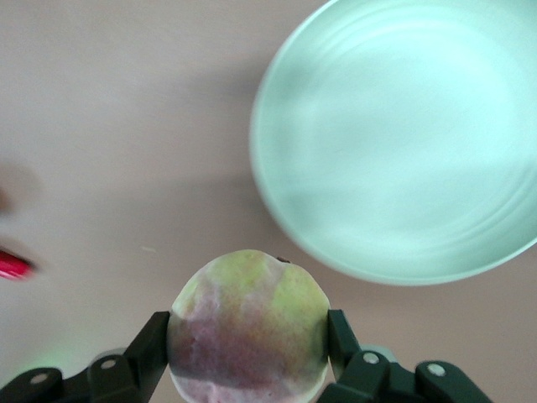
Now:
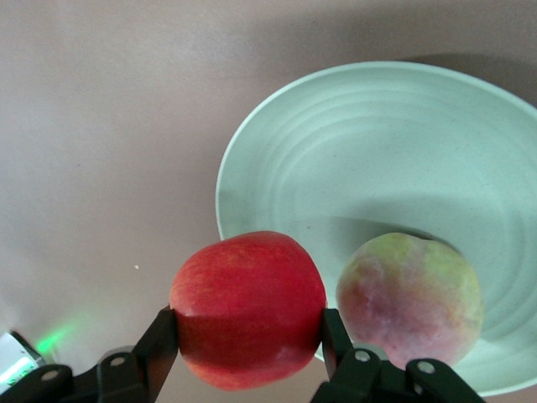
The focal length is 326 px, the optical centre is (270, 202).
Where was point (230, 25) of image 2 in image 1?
out of view
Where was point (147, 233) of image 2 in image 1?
[162, 206]
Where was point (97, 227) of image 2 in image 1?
[101, 215]
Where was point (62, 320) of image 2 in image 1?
[48, 346]
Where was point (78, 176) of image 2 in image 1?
[79, 162]
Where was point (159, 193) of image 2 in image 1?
[177, 157]
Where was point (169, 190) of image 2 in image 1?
[189, 150]
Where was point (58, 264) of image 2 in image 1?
[47, 275]
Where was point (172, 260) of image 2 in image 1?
[191, 229]
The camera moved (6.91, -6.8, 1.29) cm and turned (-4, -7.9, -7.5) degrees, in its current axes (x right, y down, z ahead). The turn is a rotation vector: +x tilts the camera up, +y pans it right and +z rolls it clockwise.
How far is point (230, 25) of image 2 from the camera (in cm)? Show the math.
In image 1: out of view, so can't triangulate
Estimated depth ≈ 20.6 cm
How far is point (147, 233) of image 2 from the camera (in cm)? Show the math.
In image 1: (162, 206)
Lens distortion: small
Corrected for the turn = (162, 206) rotated by (4, 7.9, 7.5) degrees = (211, 173)
Shift in x = 211 − 147 = 64 px
Pixels from centre = 211 − 270 = -59 px
Depth = (focal length × move right − pixels from centre × move ahead) / shift = (326 × 6.91 − (-59) × 1.29) / 64 = (2252.66 − (-76.11)) / 64 = 2328.77 / 64 = 36.4 cm
